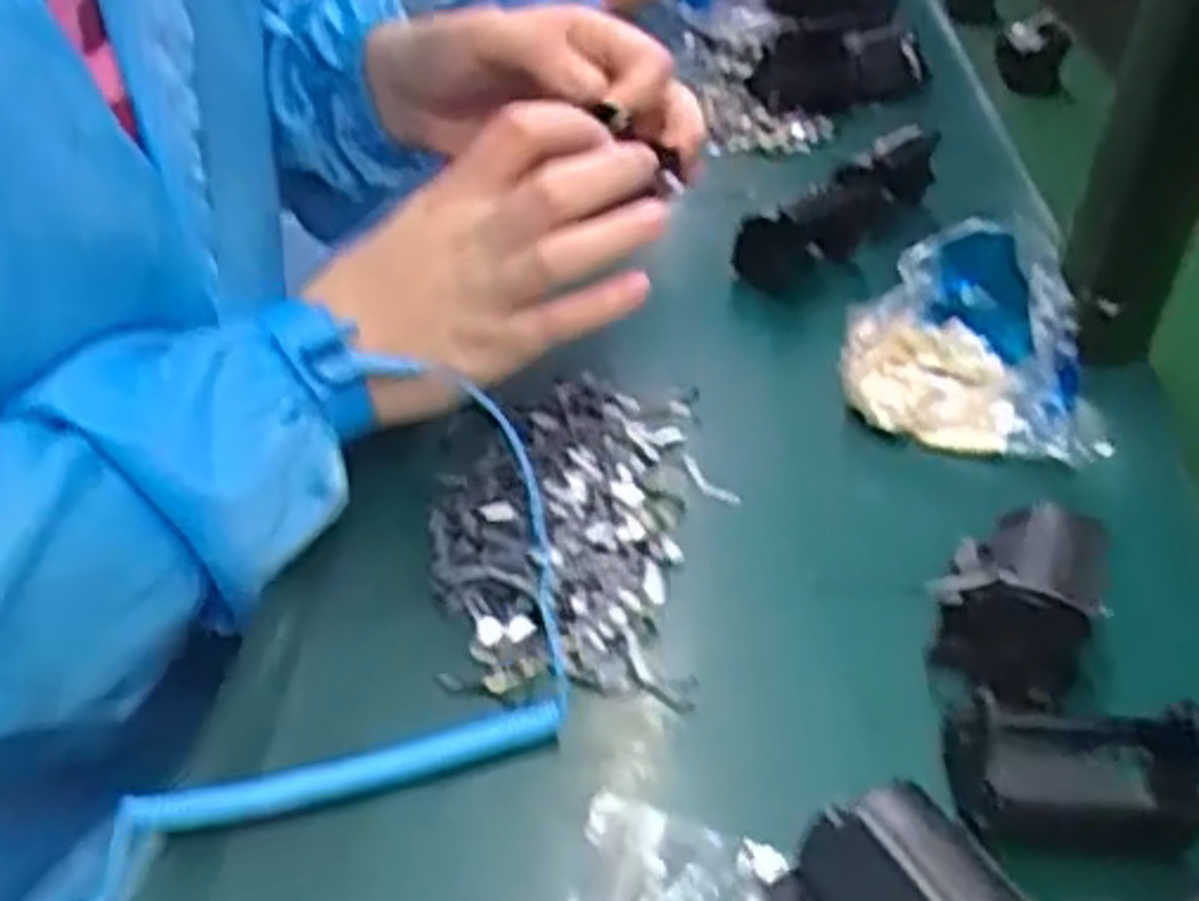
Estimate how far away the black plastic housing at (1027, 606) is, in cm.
44.9
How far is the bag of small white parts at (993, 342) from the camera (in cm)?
58.7
